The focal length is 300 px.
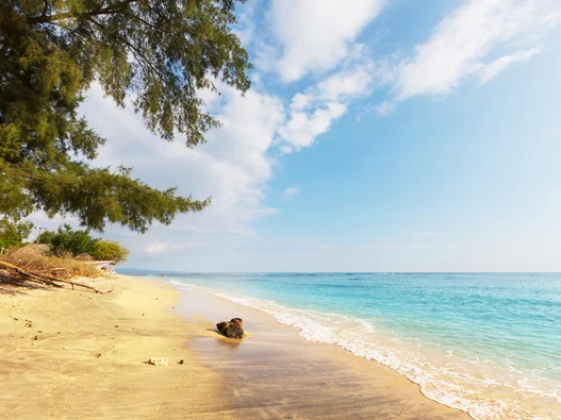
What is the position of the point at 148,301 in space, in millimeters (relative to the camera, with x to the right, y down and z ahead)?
(-7176, 5010, 16383)

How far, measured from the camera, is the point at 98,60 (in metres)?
8.63

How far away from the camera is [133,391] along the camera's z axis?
4265mm

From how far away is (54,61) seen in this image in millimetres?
7601

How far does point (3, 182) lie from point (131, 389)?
5.40 m

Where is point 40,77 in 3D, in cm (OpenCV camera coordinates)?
(-617, -344, 784)

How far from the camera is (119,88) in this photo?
9.28 metres

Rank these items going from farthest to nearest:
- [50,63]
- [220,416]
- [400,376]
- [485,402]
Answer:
[50,63]
[400,376]
[485,402]
[220,416]

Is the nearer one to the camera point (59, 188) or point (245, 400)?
point (245, 400)

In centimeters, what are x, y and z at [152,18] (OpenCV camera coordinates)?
(-373, -562, 880)

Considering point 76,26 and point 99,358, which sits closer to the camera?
point 99,358

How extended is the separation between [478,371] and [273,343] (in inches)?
201

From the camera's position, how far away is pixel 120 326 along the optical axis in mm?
8860

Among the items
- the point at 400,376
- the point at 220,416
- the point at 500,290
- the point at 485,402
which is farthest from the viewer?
the point at 500,290

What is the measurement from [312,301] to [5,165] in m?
20.5

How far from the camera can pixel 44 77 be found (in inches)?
301

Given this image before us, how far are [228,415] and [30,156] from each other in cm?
968

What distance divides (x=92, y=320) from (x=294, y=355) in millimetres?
6346

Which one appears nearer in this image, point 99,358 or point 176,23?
point 99,358

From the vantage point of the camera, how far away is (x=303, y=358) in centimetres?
695

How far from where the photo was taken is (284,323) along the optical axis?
12326 millimetres

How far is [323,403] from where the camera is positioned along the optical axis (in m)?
4.39

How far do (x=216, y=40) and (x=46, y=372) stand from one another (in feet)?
28.7
